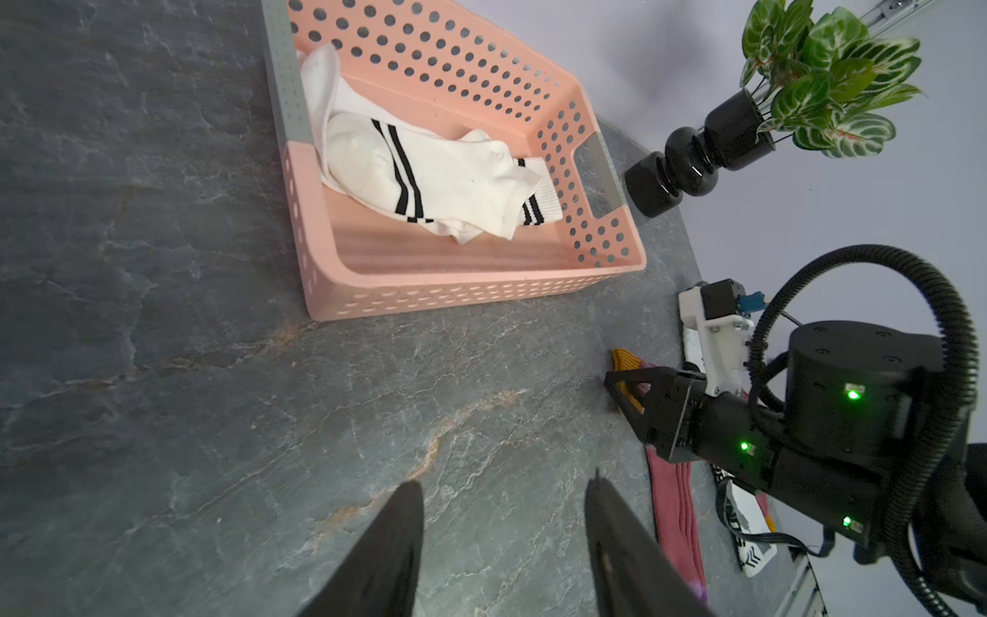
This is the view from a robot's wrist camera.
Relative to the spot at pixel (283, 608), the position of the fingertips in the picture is higher.
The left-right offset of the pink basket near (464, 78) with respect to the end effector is 0.031 m left.
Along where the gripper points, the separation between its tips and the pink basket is 0.314 m.
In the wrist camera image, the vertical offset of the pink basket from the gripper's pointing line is 0.118 m up.
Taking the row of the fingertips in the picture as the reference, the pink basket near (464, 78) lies above it.
